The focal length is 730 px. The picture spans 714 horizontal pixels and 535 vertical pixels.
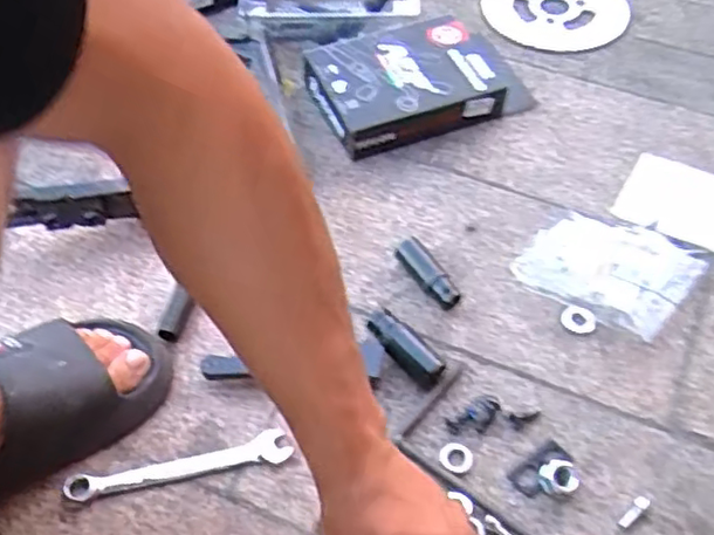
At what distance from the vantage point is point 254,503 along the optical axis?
0.544 meters

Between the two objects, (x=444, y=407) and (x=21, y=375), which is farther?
(x=444, y=407)

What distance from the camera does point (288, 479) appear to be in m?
0.553

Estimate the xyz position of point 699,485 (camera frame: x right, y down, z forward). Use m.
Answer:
(0.262, 0.167, 0.555)

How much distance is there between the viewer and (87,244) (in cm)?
69.3

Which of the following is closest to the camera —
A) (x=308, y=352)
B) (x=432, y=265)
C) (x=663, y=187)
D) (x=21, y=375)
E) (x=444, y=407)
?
(x=308, y=352)

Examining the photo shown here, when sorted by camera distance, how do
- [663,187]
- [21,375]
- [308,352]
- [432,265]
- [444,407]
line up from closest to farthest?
[308,352]
[21,375]
[444,407]
[432,265]
[663,187]

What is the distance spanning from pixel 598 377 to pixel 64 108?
1.605ft

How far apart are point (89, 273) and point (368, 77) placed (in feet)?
1.139

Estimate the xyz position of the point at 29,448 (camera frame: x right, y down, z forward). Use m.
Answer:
(-0.251, 0.139, 0.550)

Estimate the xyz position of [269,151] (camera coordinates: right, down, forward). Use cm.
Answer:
(-3.7, -4.8, 31.3)

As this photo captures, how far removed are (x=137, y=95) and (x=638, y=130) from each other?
0.655 meters

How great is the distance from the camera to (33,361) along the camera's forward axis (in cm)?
54.3

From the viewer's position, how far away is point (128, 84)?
0.870 ft

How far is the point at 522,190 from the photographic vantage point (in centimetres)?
74.4

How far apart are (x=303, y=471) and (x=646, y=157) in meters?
0.486

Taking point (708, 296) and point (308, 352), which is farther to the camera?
point (708, 296)

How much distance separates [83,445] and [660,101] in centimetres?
68.2

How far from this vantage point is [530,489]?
0.551 metres

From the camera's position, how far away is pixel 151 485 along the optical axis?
550 millimetres

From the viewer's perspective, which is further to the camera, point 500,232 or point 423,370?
point 500,232

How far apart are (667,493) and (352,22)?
22.74 inches

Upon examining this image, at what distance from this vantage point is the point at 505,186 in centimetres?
74.8
